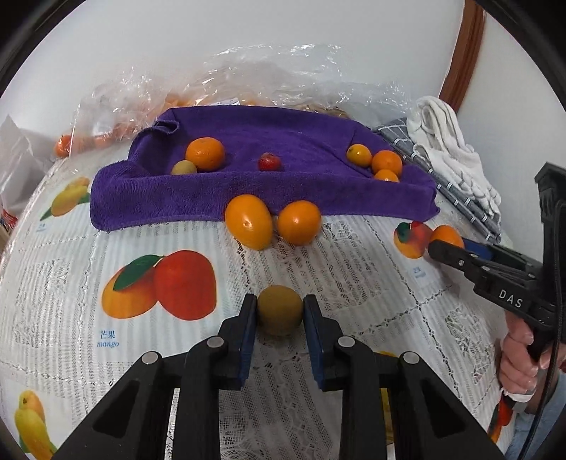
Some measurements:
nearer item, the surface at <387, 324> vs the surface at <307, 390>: The surface at <307, 390>.
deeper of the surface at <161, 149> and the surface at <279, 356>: The surface at <161, 149>.
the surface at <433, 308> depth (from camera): 5.8 in.
